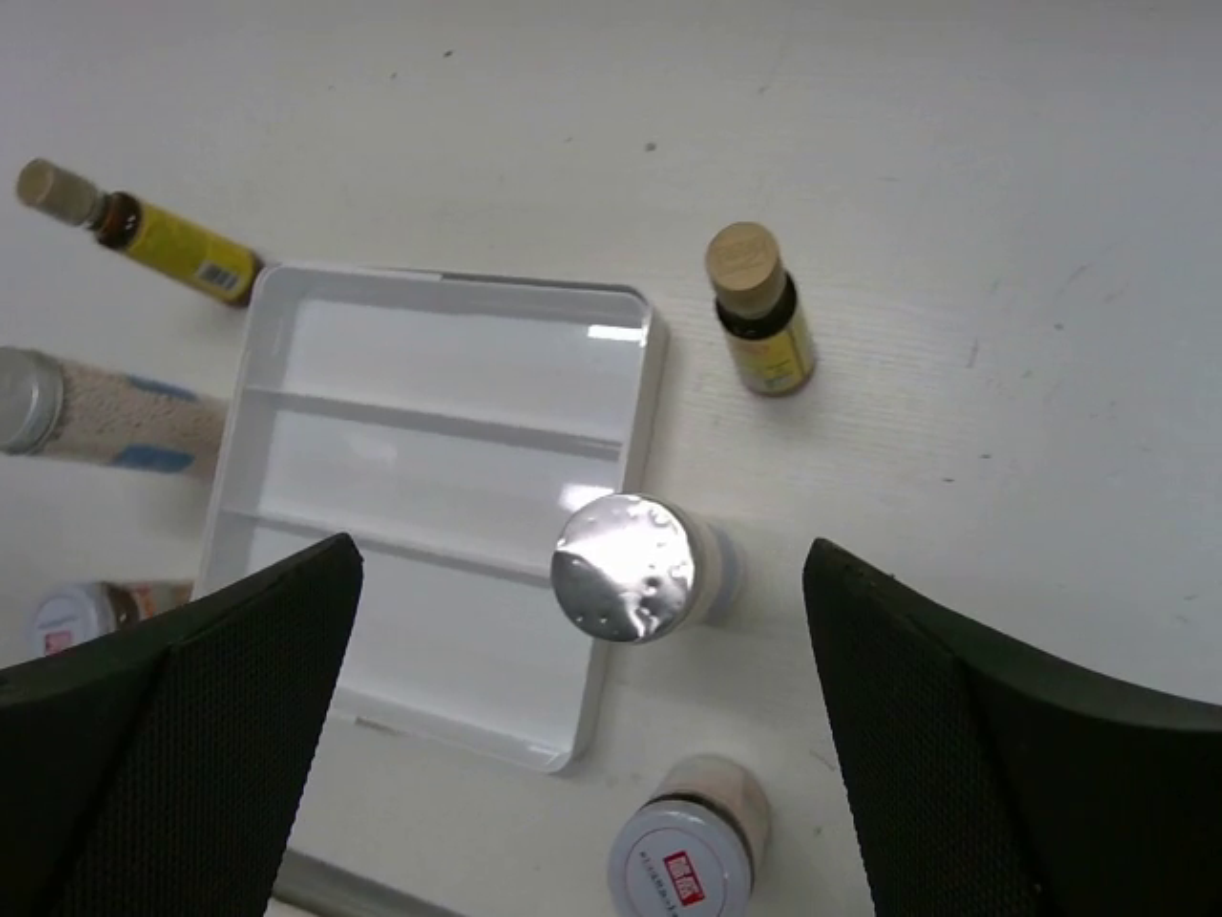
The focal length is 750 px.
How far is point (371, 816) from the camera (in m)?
0.464
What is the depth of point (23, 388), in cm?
39.4
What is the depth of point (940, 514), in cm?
39.0
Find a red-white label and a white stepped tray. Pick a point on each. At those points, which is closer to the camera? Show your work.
Red-white label: pixel (684, 879), depth ≈ 31.6 cm
White stepped tray: pixel (434, 419), depth ≈ 48.1 cm
Depths: 31.6 < 48.1
Closer: red-white label
